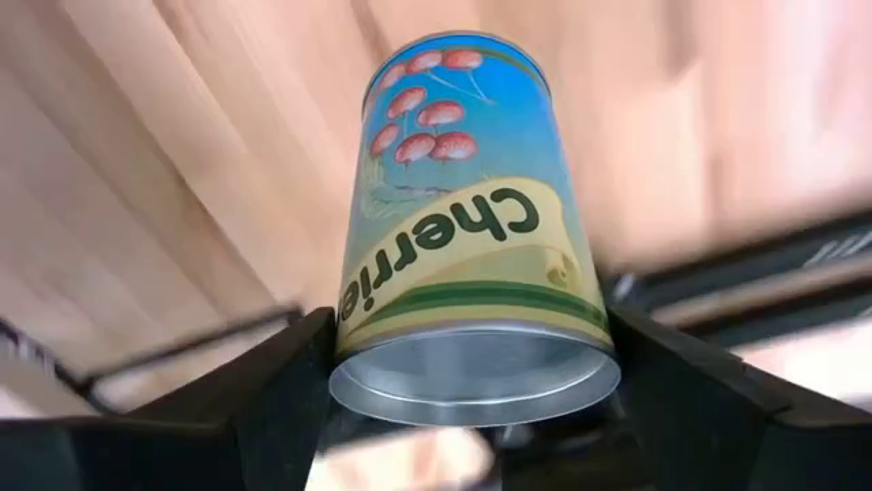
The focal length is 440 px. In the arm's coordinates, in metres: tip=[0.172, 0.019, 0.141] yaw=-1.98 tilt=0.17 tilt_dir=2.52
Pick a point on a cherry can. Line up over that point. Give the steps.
Cherry can: at (469, 259)
Going straight down, the gripper lands at: (464, 139)
Offset right in the picture ≈ -0.003 m
Offset up in the picture ≈ 0.023 m, after correcting for the viewing angle (in raw pixels, the point is below the landing spot)
Picture right, in the arm's axes = (cos(yaw), sin(yaw)) = (cos(-1.98), sin(-1.98)) = (-0.398, -0.917)
Picture up, in the arm's axes = (-sin(yaw), cos(yaw)) = (0.917, -0.398)
Move = offset right × picture right + offset up × picture up = -0.003 × (-0.398, -0.917) + 0.023 × (0.917, -0.398) = (0.022, -0.006) m
Target = tip + move = (0.172, 0.019) + (0.022, -0.006) = (0.194, 0.013) m
Length of the move = √(0.022² + (-0.006)²) = 0.023 m
Lined up before moving (within 0.02 m)? 0.023 ≥ 0.02, so no
